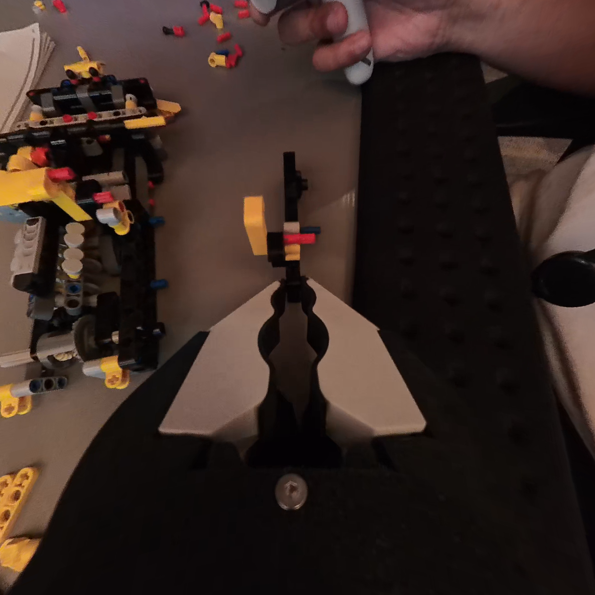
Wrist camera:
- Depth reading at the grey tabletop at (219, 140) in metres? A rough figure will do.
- Around 0.22 metres
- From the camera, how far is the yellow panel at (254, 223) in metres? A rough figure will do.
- Around 0.11 metres
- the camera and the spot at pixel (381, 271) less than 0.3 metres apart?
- Yep
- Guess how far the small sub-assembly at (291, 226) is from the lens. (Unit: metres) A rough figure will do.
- Around 0.14 metres
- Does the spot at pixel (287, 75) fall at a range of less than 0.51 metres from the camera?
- Yep
